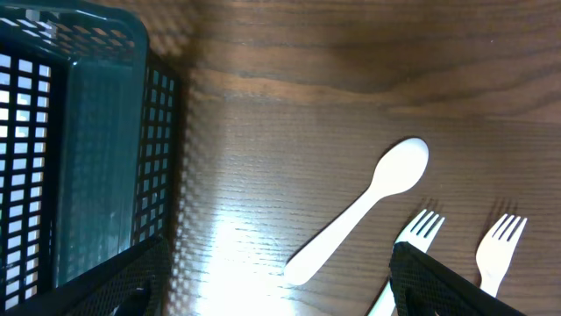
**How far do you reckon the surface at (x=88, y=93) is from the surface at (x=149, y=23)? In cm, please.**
About 8.0 cm.

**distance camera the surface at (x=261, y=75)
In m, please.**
It's 0.237 m away.

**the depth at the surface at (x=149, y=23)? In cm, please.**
24.0 cm, roughly.

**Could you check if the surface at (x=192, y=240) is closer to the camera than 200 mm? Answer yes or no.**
No.

